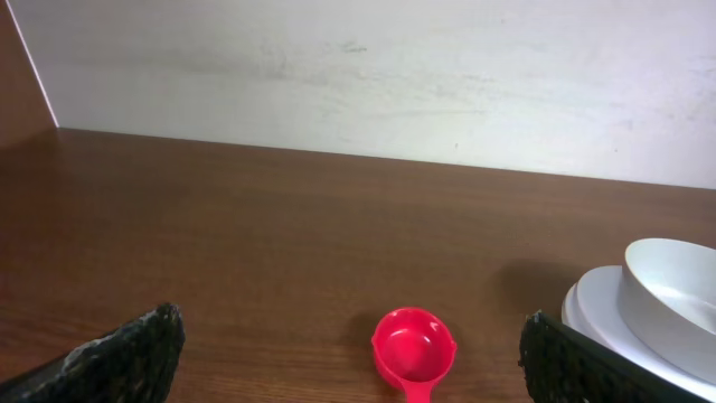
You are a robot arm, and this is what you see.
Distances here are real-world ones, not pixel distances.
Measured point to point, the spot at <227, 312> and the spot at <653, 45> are 669 mm apart.
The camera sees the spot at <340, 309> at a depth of 322 mm.
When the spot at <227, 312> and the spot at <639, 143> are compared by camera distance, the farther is the spot at <639, 143>.
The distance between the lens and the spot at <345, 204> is 482 mm.
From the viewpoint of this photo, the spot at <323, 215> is 453 mm away.
